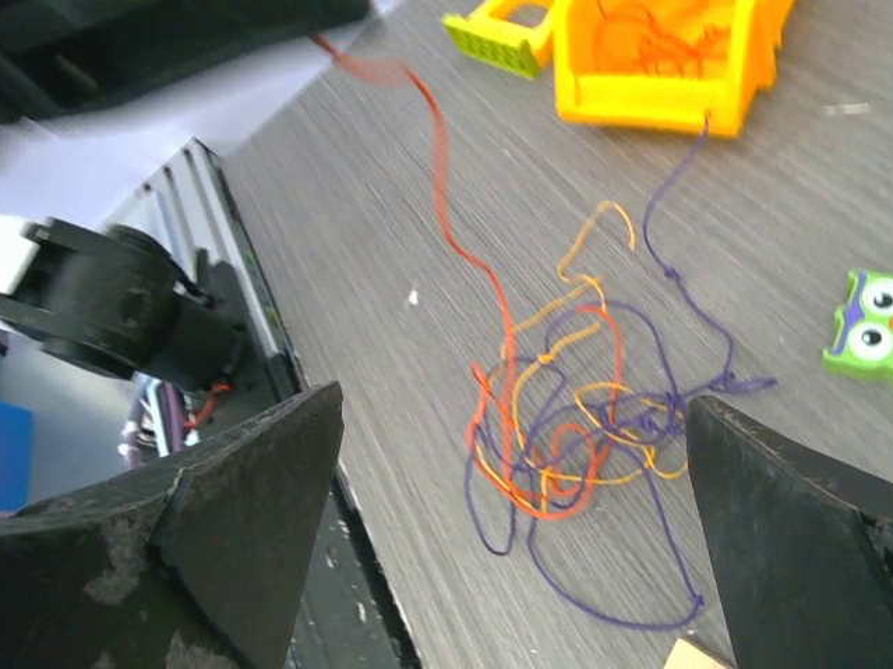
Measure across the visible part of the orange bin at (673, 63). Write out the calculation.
Real size ≈ 13.0 cm
Edge pixels: (554, 68), (775, 68)
Apparent size = 775 - 554 = 221 px
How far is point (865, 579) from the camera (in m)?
0.07
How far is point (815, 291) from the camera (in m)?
0.31
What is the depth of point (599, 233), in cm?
37.9
